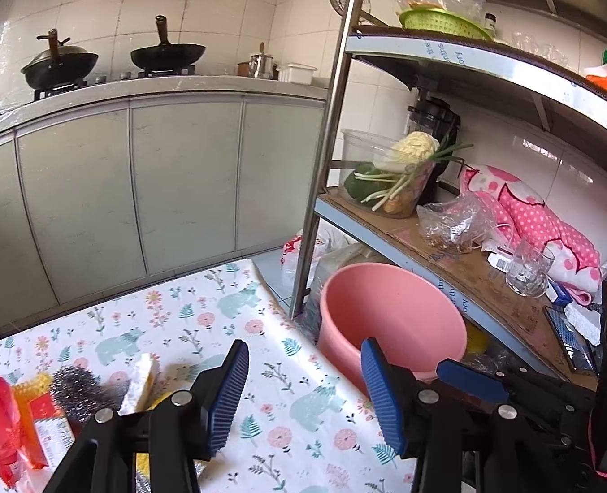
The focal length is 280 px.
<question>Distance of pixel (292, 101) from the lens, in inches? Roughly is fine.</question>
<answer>~39 in</answer>
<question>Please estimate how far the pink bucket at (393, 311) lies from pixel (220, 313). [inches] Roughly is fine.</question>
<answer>~12 in</answer>
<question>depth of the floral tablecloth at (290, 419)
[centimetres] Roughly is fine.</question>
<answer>~22 cm</answer>
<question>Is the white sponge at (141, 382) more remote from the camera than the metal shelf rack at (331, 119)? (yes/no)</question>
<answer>no</answer>
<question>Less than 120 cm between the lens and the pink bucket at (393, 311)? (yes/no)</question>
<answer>yes</answer>
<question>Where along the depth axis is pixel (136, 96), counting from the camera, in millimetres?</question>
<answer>~629 mm</answer>
